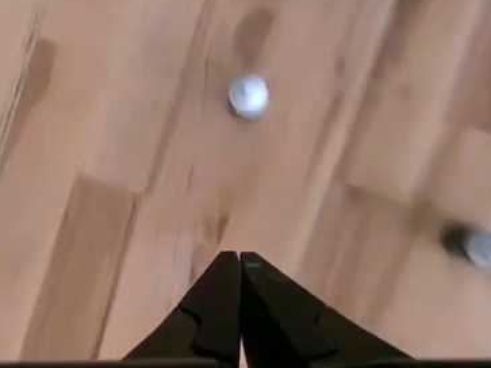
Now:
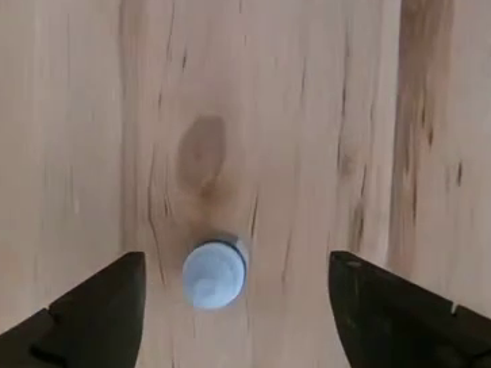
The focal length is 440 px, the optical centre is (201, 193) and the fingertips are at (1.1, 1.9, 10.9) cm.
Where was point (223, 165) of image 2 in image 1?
[264, 46]
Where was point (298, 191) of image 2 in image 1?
[307, 73]
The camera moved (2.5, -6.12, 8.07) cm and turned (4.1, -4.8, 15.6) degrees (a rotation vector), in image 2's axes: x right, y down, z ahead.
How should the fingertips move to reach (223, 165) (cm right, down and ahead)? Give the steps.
Match in image 1: (264, 46)
Lens distortion: small
Corrected for the turn = (264, 46) rotated by (-4.1, 4.8, -15.6) degrees = (262, 62)
Disparity in y = 62 - 165 = -103 px
Pixels from centre = 62 - 193 = -131 px
Depth = (focal length * move down - pixels from centre * move ahead) / disparity = (440 * (-6.12) - (-131) * 8.07) / (-103) = (-2692.8 - (-1057.17)) / (-103) = -1635.63 / (-103) = 15.9 cm
Right of the camera = (x - centre x) * depth / focal length = (223 - 201) * 15.9 / 440 = 0.8 cm
Down from the camera = (y - centre y) * depth / focal length = (165 - 193) * 15.9 / 440 = -1.0 cm
Offset = (right, down, depth) - fingertips = (0.8, -1.0, 15.9) - (1.1, 1.9, 10.9) = (-0.3, -2.9, 5.0) cm
Between the fingers? no
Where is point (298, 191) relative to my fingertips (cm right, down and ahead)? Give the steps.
Match in image 1: (307, 73)
Lens distortion: small
Corrected for the turn = (307, 73) rotated by (-4.1, 4.8, -15.6) degrees = (312, 75)
Disparity in y = 75 - 191 = -116 px
Pixels from centre = 75 - 193 = -118 px
Depth = (focal length * move down - pixels from centre * move ahead) / disparity = (440 * (-6.12) - (-118) * 8.07) / (-116) = (-2692.8 - (-952.26)) / (-116) = -1740.54 / (-116) = 15.0 cm
Right of the camera = (x - centre x) * depth / focal length = (298 - 201) * 15.0 / 440 = 3.3 cm
Down from the camera = (y - centre y) * depth / focal length = (191 - 193) * 15.0 / 440 = -0.1 cm
Offset = (right, down, depth) - fingertips = (3.3, -0.1, 15.0) - (1.1, 1.9, 10.9) = (2.2, -2.0, 4.1) cm
Between the fingers? no
